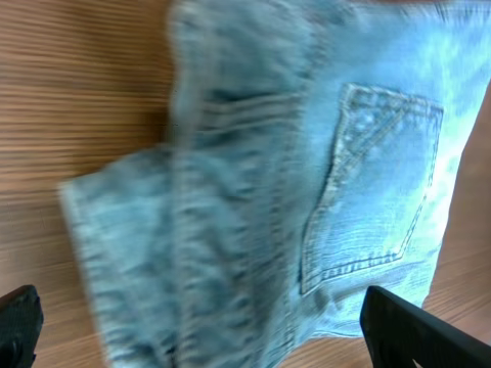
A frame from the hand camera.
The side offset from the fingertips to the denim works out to 3.3 cm to the right.
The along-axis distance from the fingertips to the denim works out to 9.5 cm.
